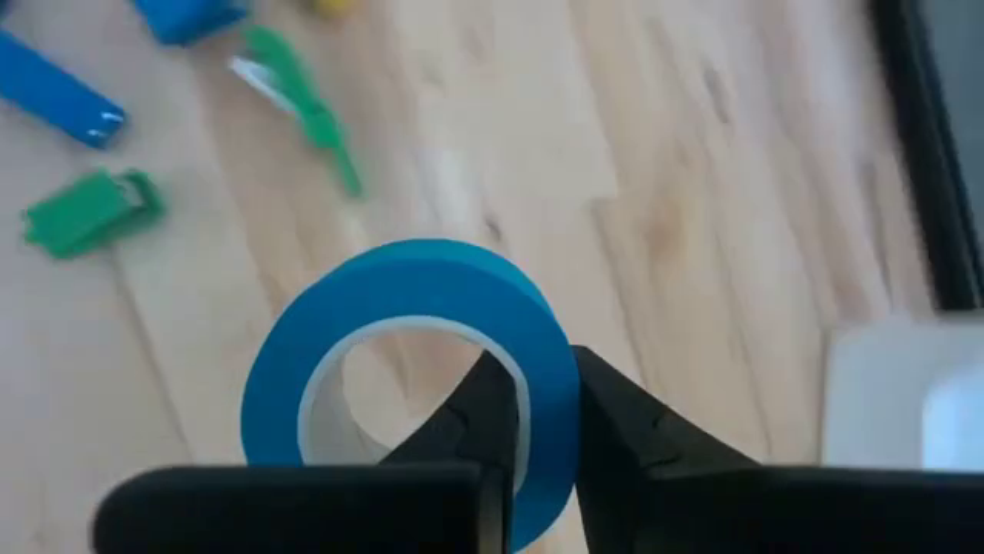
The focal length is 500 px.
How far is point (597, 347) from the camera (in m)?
0.254
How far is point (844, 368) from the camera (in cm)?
29.3
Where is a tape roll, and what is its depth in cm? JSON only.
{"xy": [422, 283], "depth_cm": 8.5}
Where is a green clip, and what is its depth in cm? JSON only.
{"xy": [108, 205], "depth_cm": 16.9}
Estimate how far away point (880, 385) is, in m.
0.271
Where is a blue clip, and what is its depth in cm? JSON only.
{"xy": [39, 86], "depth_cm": 16.4}
